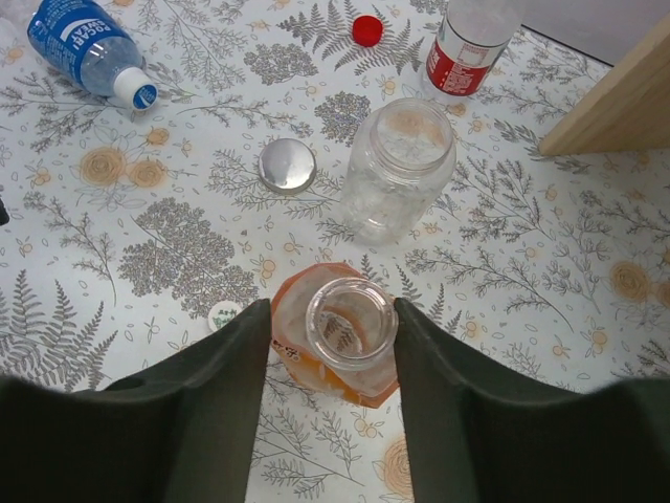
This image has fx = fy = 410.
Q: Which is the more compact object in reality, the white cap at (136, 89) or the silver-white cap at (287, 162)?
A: the white cap
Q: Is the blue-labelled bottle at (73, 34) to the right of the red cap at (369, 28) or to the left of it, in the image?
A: left
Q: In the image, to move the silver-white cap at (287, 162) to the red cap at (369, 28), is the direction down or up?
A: up
